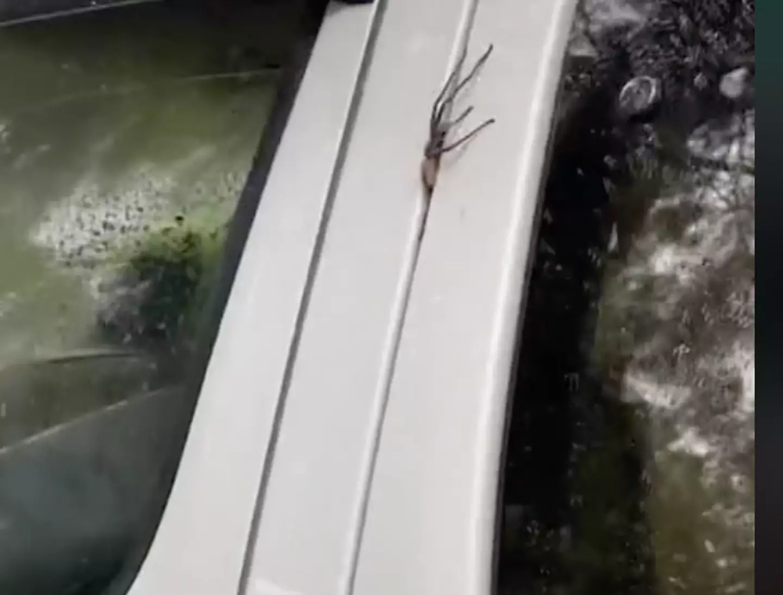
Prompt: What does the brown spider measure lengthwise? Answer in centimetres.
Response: 11.0

